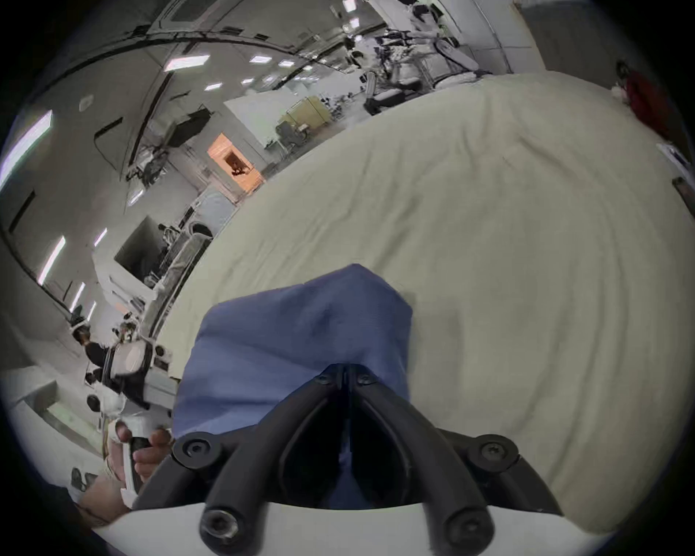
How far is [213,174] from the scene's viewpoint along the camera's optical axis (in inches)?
240.74

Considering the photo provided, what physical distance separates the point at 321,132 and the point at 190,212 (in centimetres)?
517.5

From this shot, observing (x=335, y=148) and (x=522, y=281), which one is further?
(x=335, y=148)

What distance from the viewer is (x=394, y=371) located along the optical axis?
0.368ft

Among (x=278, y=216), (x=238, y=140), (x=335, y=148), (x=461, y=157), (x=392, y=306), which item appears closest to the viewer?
(x=392, y=306)

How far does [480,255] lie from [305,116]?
8.223m

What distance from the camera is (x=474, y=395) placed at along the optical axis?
3.38 inches

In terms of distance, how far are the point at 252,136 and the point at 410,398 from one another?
758.9 cm

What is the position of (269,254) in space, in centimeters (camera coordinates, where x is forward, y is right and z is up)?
(33.8, -13.4, 4.0)

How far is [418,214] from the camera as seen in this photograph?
0.627ft

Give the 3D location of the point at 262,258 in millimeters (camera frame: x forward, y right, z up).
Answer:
(348, -151, 35)

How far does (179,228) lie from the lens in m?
2.323

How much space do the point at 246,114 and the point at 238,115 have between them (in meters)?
0.365

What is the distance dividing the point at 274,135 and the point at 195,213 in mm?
5611

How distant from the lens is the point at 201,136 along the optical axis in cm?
498.9

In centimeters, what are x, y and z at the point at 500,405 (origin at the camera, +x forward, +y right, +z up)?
(7.4, 7.9, -6.5)

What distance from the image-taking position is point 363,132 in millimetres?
569

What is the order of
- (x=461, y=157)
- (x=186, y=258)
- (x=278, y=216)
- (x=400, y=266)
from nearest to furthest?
(x=400, y=266) → (x=461, y=157) → (x=278, y=216) → (x=186, y=258)

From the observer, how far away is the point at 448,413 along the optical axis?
0.289 feet

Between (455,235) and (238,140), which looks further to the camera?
(238,140)

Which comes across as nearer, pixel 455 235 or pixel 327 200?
pixel 455 235

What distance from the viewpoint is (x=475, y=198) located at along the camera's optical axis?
0.161m

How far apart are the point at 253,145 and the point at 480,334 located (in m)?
7.651
